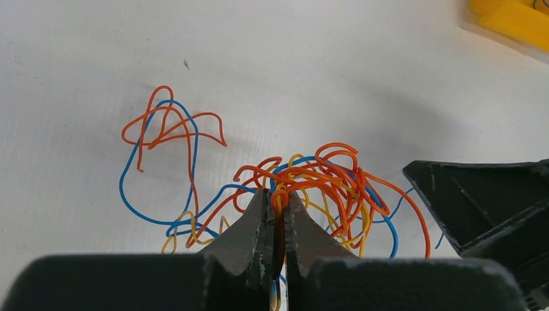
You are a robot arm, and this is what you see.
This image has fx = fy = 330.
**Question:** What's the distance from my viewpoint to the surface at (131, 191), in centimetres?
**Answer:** Depth: 24 centimetres.

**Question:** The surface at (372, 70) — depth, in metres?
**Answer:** About 0.31 metres from the camera.

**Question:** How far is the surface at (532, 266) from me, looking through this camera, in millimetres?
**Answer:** Roughly 172 millimetres.

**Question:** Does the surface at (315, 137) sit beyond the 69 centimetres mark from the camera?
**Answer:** No

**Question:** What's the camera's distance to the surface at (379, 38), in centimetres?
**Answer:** Looks like 31 centimetres.

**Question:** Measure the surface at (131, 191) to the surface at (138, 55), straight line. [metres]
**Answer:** I'd say 0.10 metres.

